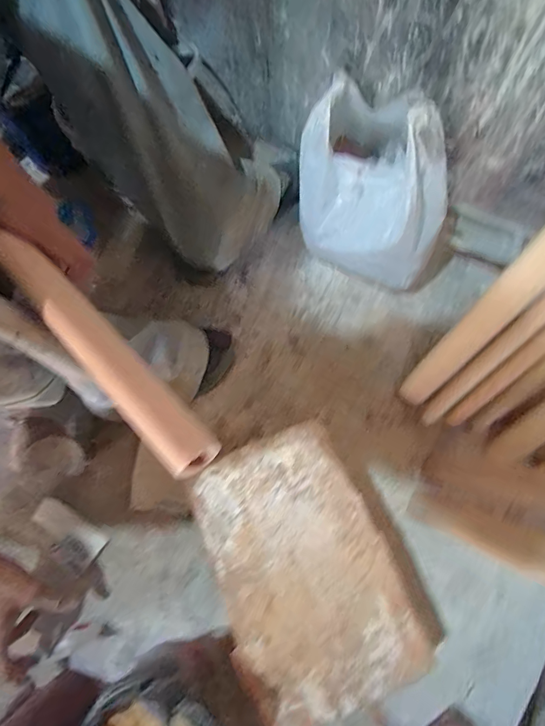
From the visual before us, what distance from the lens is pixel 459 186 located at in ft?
1.811

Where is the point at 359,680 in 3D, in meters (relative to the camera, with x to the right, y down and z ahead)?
(0.085, 0.310, 0.383)

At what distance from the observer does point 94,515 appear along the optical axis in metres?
0.510

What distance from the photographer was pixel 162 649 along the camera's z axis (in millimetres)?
470

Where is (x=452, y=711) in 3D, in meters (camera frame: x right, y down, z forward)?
(0.205, 0.397, 0.446)

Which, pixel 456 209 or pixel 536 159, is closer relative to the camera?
pixel 536 159

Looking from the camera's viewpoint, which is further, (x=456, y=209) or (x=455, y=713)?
(x=456, y=209)

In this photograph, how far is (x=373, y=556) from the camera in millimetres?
411

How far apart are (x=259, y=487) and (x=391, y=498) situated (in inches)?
7.51

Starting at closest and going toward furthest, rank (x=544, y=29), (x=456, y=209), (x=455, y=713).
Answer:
(x=544, y=29) → (x=455, y=713) → (x=456, y=209)

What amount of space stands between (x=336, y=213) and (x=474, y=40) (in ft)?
0.682

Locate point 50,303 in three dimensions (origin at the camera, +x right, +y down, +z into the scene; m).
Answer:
(-0.119, -0.032, 0.211)

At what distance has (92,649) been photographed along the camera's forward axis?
46.9 cm

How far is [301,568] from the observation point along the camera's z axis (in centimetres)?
41.6

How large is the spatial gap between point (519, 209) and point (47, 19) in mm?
608

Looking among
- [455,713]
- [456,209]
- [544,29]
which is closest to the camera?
[544,29]

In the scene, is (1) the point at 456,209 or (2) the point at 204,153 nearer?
(2) the point at 204,153

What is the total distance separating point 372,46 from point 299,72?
0.350 feet

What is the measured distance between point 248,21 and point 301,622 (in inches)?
27.30

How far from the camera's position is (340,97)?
0.466 meters

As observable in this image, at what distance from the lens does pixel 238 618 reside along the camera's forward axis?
0.402 m

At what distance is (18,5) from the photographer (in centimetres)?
38.6

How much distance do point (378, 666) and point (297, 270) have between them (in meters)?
0.493
